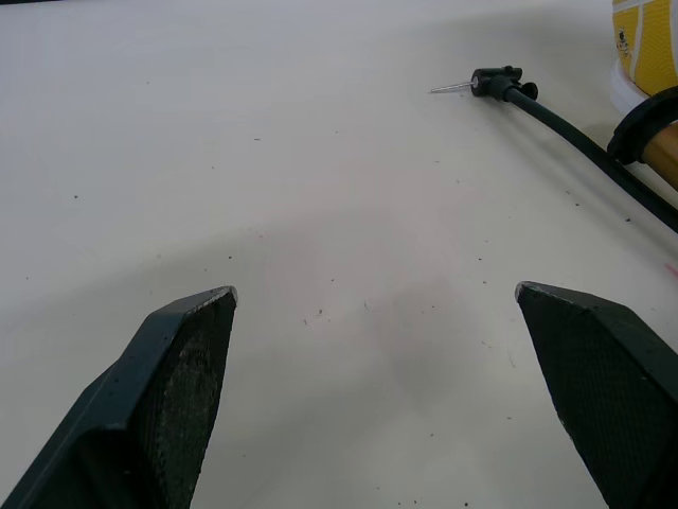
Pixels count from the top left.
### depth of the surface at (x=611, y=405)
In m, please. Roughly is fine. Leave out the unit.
0.07

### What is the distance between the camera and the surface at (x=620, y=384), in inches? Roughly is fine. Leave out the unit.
3

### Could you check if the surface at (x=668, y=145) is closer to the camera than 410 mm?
yes

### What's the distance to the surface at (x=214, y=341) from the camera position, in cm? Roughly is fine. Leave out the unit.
9

